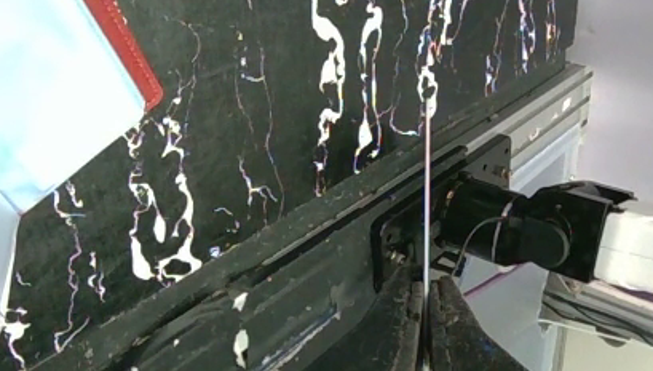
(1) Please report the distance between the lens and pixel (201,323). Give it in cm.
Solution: Around 41.1 centimetres.
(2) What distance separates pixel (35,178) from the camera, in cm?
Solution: Around 29.9 centimetres.
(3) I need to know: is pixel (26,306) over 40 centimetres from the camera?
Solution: No.
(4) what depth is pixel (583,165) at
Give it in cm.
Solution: Around 79.6 centimetres.
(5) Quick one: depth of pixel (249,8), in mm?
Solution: Around 370 millimetres.
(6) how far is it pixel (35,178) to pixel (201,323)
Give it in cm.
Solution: Around 14.6 centimetres.
